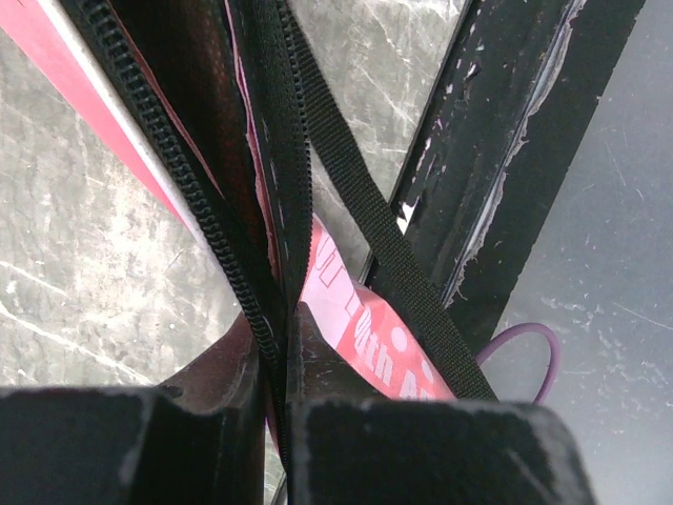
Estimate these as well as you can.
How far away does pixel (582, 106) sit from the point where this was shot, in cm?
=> Around 33.6 cm
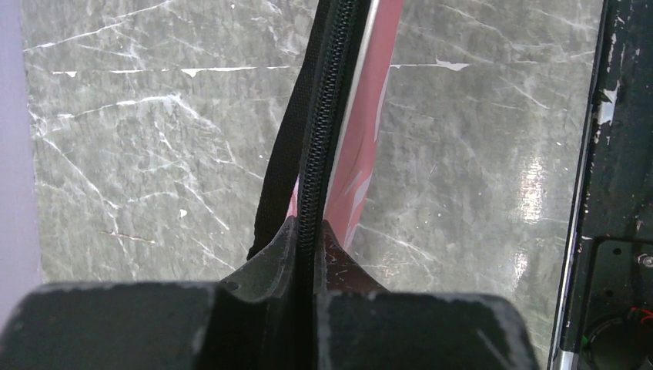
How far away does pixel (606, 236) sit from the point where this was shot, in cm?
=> Around 30.2 cm
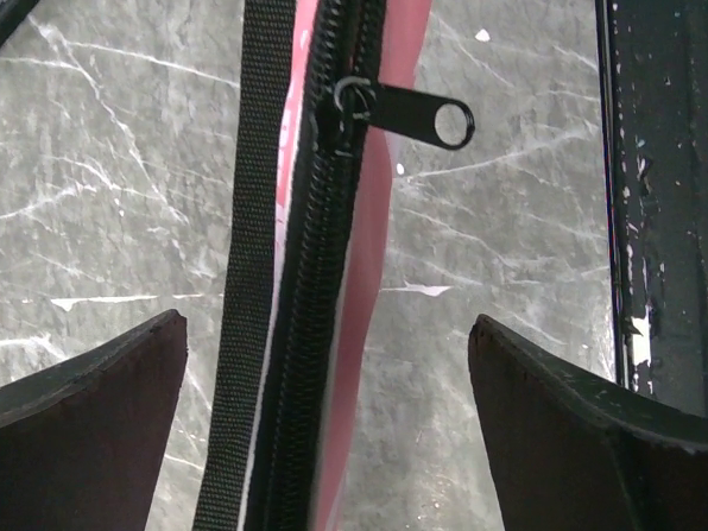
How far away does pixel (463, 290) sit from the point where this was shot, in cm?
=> Around 35.1 cm
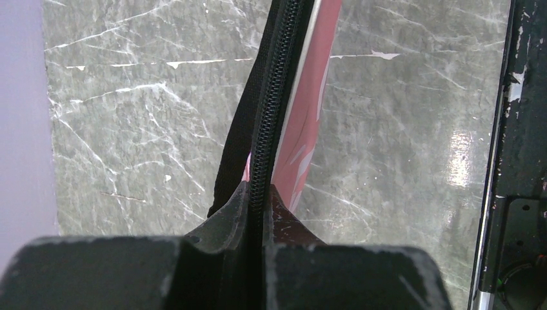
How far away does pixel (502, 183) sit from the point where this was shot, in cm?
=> Around 30.6 cm
